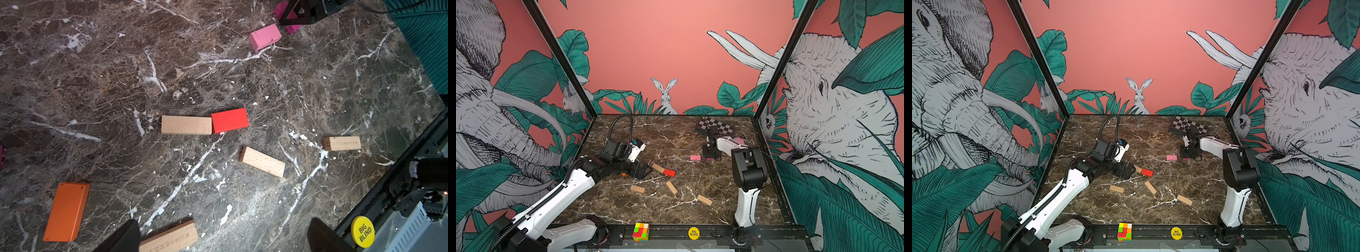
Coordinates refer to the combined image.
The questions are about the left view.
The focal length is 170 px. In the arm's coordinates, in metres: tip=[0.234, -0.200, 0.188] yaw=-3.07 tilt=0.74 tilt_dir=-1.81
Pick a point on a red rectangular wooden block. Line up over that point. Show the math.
Red rectangular wooden block: pixel (230, 120)
Spot straight below the gripper: (191, 192)
Gap right in the image ≈ 0.057 m
Gap up in the image ≈ 0.104 m
Image right, in the arm's axes = (cos(yaw), sin(yaw)) = (cos(-3.07), sin(-3.07)) = (-0.997, -0.072)
Image up, in the arm's axes = (-sin(yaw), cos(yaw)) = (0.072, -0.997)
Move = gap right × image right + gap up × image up = 0.057 × (-0.997, -0.072) + 0.104 × (0.072, -0.997) = (-0.049, -0.108) m
Target = tip + move = (0.234, -0.200) + (-0.049, -0.108) = (0.185, -0.308) m
Length of the move = √((-0.049)² + (-0.108)²) = 0.119 m
Lined up before moving (within 0.02 m)? 0.119 ≥ 0.02, so no
